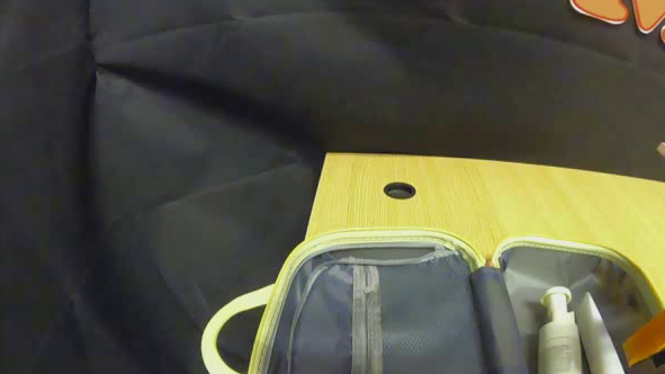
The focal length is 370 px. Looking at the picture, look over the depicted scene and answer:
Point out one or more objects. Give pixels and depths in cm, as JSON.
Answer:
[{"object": "table", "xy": [592, 206], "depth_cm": 61.2}]

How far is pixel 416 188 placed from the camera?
26.92 inches

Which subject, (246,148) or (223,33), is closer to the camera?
(223,33)

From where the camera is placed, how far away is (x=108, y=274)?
644mm

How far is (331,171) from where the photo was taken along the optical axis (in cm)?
74.6

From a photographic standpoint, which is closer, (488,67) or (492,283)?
(492,283)

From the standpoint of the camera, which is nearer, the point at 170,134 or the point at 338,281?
the point at 338,281

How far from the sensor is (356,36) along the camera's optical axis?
0.538 m

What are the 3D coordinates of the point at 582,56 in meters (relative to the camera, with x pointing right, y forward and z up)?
(0.425, 0.488, 0.286)

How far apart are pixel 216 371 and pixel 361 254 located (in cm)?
23.8

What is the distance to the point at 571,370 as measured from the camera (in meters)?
0.242

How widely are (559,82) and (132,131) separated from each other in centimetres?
82.3

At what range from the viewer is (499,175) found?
2.345ft

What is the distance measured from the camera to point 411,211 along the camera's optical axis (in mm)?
631

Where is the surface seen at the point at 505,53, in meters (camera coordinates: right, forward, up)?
(0.279, 0.518, 0.267)

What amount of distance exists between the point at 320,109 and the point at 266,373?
512mm

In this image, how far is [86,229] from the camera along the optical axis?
1.974ft

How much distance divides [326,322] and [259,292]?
94 millimetres
